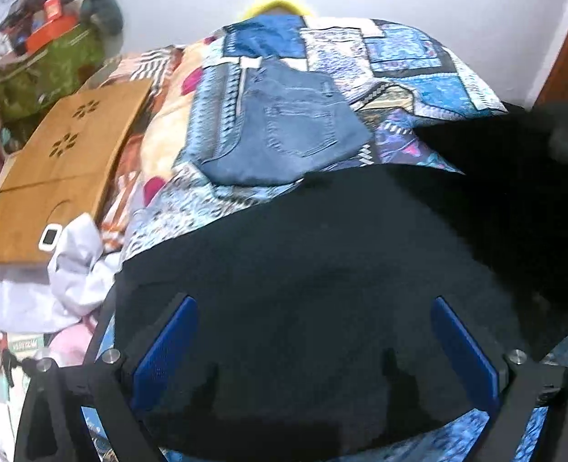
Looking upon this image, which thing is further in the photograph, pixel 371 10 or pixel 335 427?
pixel 371 10

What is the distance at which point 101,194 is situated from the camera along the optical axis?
378 millimetres

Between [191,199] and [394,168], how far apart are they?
0.24m

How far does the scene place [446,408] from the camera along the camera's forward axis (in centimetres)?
12.7

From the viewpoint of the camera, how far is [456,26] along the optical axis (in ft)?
3.72

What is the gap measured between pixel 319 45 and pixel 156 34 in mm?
1129

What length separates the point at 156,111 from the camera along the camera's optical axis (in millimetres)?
633

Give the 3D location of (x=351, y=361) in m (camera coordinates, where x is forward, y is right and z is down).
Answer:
(0.161, 0.041, 0.084)

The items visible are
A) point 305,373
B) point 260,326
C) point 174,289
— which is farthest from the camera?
point 174,289

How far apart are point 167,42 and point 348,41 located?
1138 mm

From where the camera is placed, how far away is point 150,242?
30.9 cm

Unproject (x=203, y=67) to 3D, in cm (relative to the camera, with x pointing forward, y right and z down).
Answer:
(52.4, -18.6, -35.3)

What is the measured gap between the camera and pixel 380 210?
233 mm

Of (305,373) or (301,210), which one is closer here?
(305,373)

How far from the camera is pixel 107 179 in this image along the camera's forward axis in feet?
1.31

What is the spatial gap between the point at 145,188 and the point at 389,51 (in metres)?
0.65

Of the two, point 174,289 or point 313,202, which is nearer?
point 174,289

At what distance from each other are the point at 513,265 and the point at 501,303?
4.2cm

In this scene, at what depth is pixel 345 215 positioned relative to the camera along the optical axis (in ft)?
0.78

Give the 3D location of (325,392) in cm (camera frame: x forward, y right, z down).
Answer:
(15.1, 2.3, 10.0)

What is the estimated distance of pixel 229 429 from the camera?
0.478ft

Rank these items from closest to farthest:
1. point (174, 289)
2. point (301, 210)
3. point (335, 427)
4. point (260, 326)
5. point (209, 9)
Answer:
point (335, 427) < point (260, 326) < point (174, 289) < point (301, 210) < point (209, 9)

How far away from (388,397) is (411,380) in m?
0.02
